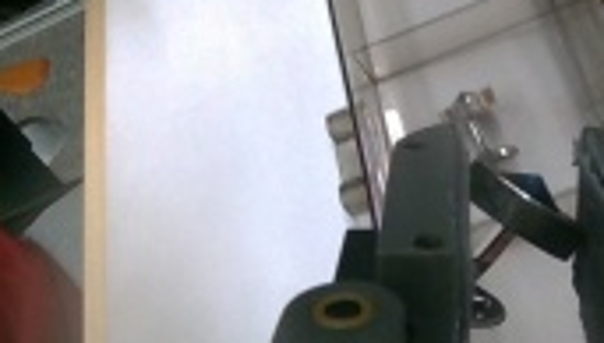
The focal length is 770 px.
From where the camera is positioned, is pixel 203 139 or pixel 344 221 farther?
pixel 203 139

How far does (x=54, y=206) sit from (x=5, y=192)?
0.15 meters

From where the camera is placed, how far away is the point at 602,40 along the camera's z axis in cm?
22.6

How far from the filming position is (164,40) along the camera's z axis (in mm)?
313

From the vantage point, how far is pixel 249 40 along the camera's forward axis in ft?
0.96

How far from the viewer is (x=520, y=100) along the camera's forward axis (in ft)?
0.75

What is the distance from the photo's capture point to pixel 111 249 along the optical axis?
0.27 metres

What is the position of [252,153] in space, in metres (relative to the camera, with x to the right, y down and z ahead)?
(-0.015, -0.006, 0.267)

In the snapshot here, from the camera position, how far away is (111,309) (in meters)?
0.26

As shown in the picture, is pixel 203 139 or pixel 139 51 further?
pixel 139 51

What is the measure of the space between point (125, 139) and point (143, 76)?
2.8 centimetres

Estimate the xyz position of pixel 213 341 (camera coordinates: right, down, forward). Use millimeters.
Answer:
(-25, 50, 239)

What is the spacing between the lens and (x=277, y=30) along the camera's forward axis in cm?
29.0

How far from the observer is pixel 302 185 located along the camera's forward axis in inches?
9.92

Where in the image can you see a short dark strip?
[524,210]

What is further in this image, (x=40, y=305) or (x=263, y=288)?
(x=40, y=305)

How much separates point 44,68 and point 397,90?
1.38m

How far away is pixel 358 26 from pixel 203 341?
113 millimetres
